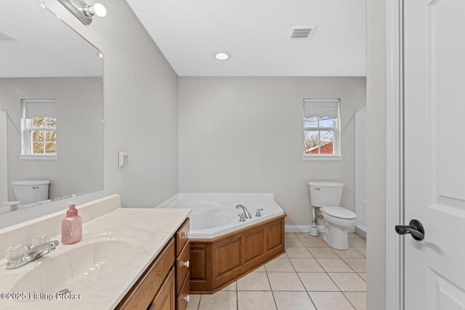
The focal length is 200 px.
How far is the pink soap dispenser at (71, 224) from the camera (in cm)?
91.2
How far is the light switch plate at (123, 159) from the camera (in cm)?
162.1
